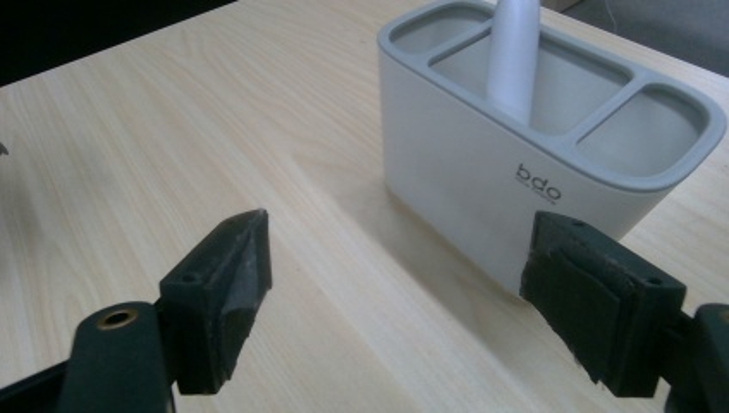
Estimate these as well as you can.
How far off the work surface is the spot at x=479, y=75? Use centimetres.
9.0 cm.
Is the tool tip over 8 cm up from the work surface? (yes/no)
Yes.
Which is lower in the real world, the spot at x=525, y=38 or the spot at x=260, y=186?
The spot at x=260, y=186.
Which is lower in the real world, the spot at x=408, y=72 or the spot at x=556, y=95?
The spot at x=556, y=95.
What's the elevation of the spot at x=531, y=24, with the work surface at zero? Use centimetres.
12.0 cm.
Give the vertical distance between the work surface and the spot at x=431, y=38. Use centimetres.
9.8 cm.
